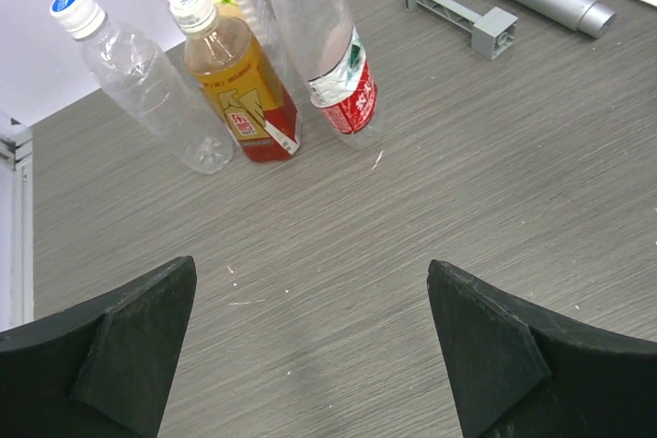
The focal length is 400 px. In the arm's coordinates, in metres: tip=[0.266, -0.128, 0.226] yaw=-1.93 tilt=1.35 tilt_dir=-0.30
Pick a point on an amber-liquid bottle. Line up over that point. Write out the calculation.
Amber-liquid bottle: at (226, 61)
Where the gripper would land: (382, 350)
Offset right in the image ≈ -0.089 m
Offset up in the image ≈ 0.206 m
Image right, in the arm's axes = (cos(yaw), sin(yaw)) = (cos(-1.93), sin(-1.93)) = (-0.352, -0.936)
Image up, in the arm's axes = (-sin(yaw), cos(yaw)) = (0.936, -0.352)
Move = offset right · image right + offset up · image up = -0.089 · (-0.352, -0.936) + 0.206 · (0.936, -0.352) = (0.224, 0.011) m
Goal = tip + move = (0.266, -0.128) + (0.224, 0.011) = (0.490, -0.117) m
Length of the move = √(0.224² + 0.011²) = 0.224 m
Lined up to begin with (within 0.02 m)? 0.224 ≥ 0.02, so no
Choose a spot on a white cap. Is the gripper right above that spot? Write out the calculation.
White cap: at (196, 18)
Where the gripper would land: (382, 350)
Offset right in the image ≈ -0.097 m
Offset up in the image ≈ 0.213 m
Image right, in the arm's axes = (cos(yaw), sin(yaw)) = (cos(-1.93), sin(-1.93)) = (-0.352, -0.936)
Image up, in the arm's axes = (-sin(yaw), cos(yaw)) = (0.936, -0.352)
Move = offset right · image right + offset up · image up = -0.097 · (-0.352, -0.936) + 0.213 · (0.936, -0.352) = (0.234, 0.016) m
Goal = tip + move = (0.266, -0.128) + (0.234, 0.016) = (0.500, -0.112) m
Length of the move = √(0.234² + 0.016²) = 0.235 m
Lined up (within 0.02 m)? 0.235 ≥ 0.02, so no
